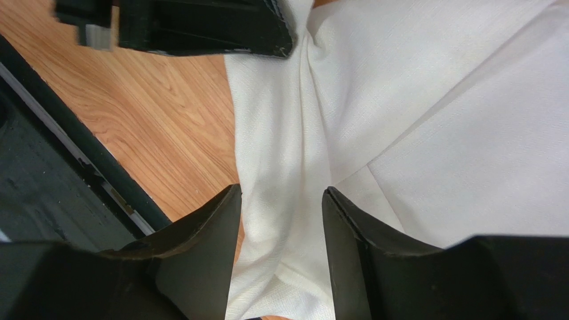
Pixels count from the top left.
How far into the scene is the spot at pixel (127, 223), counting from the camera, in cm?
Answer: around 25.2 cm
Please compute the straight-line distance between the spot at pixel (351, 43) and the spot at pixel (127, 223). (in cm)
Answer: around 23.3 cm
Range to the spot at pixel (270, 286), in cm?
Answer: around 20.5 cm
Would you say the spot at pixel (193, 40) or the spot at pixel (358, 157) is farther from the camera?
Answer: the spot at pixel (358, 157)
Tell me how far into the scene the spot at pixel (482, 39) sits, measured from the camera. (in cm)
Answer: around 15.6 cm
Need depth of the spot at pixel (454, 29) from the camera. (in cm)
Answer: around 15.8 cm
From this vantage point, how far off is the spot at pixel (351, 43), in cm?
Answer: around 17.2 cm
